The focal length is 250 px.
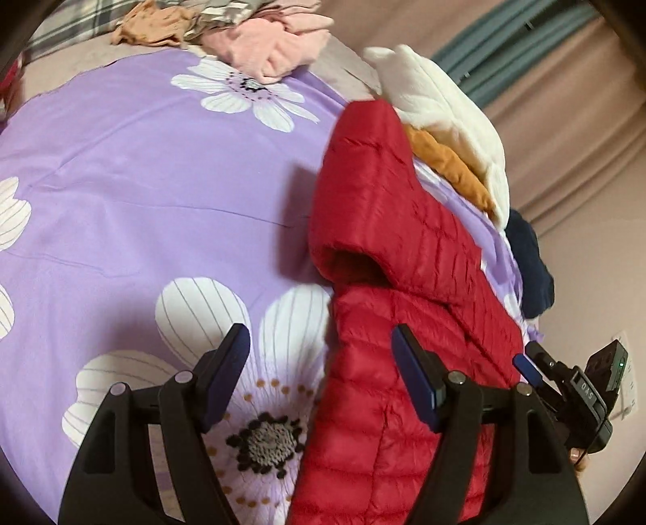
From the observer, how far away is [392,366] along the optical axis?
0.20 metres

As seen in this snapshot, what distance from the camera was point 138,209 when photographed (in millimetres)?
159

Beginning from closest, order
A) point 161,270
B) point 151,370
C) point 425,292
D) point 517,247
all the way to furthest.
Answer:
1. point 151,370
2. point 161,270
3. point 425,292
4. point 517,247

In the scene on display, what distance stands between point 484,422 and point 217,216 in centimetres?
23.0

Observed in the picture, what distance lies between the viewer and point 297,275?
0.723 ft

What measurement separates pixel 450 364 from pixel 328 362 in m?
0.16

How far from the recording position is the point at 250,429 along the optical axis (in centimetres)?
13.5

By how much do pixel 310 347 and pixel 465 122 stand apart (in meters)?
0.54

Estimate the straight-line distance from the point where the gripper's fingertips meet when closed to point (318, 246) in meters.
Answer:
0.06

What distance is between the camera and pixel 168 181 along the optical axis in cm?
18.6

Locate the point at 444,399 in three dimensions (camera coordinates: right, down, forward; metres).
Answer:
(0.041, 0.046, 0.067)

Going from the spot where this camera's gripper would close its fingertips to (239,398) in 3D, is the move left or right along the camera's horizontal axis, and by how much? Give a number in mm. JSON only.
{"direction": "left", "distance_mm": 57}

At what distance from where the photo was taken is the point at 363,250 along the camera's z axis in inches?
6.09

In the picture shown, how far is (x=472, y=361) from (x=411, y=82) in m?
0.52

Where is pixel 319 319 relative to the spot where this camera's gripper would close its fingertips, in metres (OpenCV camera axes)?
(-0.003, 0.013, 0.079)

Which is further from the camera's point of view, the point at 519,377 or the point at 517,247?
the point at 517,247

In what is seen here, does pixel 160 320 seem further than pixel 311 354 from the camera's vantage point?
No

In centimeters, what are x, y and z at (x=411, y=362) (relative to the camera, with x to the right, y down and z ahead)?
(3.5, 3.9, 8.8)

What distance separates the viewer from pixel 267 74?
1.145 ft

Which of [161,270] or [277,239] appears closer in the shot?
[161,270]

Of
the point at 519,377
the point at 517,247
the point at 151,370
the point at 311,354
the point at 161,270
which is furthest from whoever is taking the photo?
the point at 517,247

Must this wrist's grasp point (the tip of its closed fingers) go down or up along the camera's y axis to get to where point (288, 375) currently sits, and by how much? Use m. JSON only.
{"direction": "down", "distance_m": 0.049}

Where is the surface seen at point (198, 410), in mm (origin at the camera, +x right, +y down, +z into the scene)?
(-40, 46, 61)

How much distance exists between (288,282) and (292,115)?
0.30 meters

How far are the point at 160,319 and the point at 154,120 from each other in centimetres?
23.0

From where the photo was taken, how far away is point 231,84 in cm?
30.5

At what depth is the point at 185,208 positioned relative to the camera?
0.19 metres
